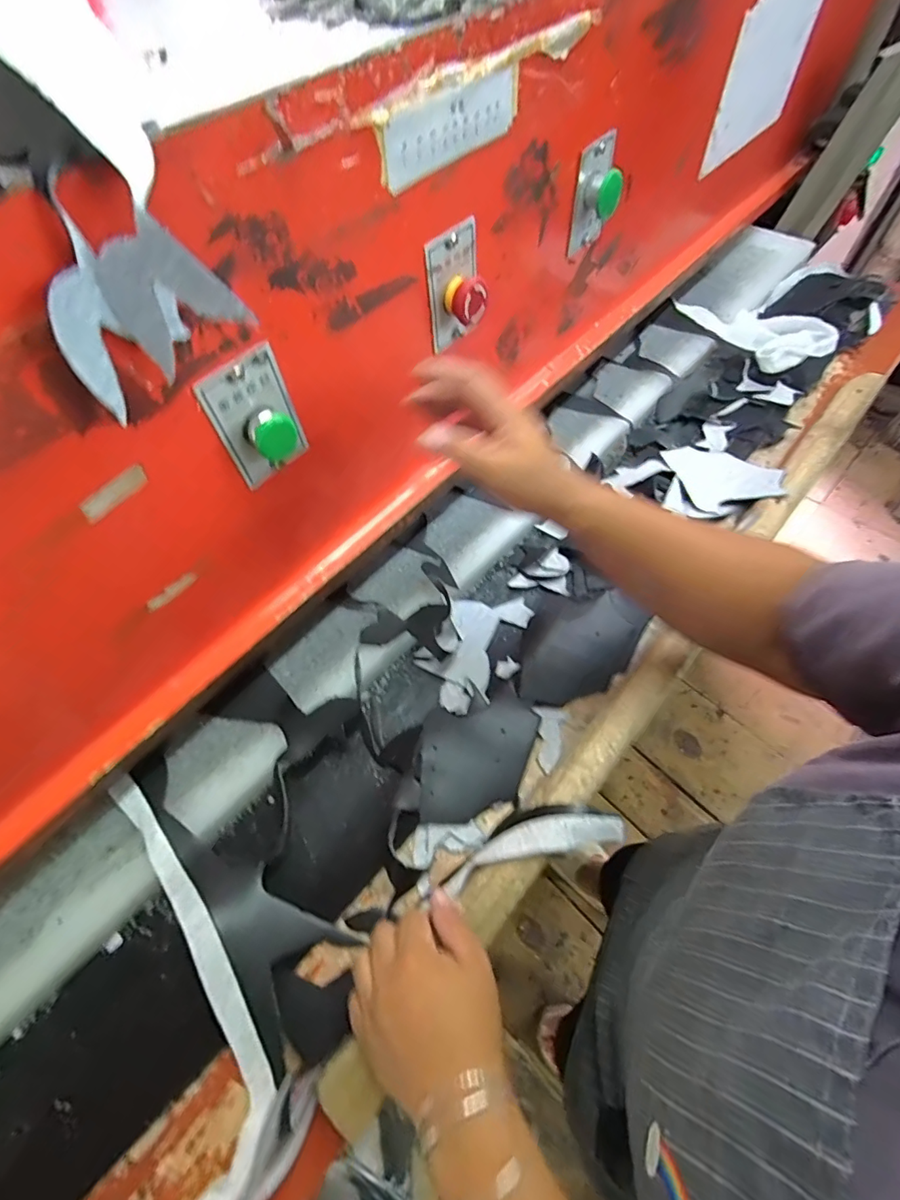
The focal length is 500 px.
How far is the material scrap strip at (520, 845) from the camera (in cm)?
39.9
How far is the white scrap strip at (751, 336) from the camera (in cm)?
72.3
